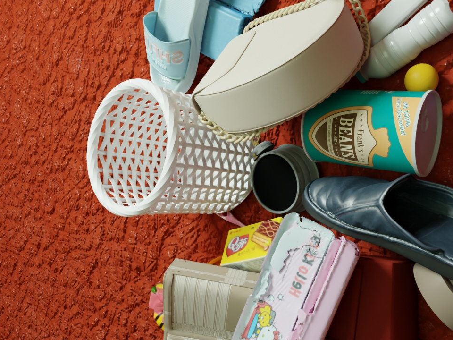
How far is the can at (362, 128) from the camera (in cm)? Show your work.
Edge pixels: (301, 131), (441, 131)
Actual size ≈ 17.4 cm
Apparent size = 441 - 301 = 140 px
Focal length ≈ 430 px
Depth = focal length × actual size / apparent size = 430 × 17.4 / 140 = 53.4 cm
